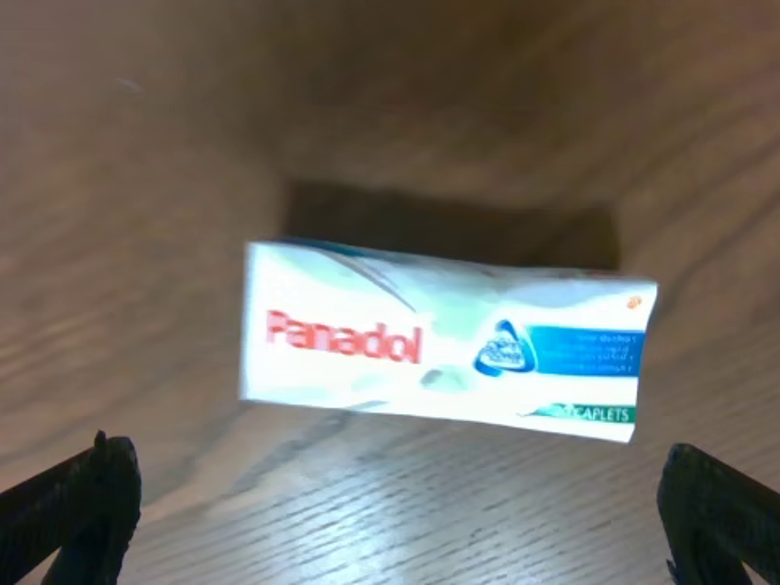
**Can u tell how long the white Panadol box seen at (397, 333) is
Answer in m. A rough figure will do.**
About 0.12 m

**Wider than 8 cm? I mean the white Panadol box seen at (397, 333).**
No

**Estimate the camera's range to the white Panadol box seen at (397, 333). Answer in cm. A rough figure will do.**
About 15 cm

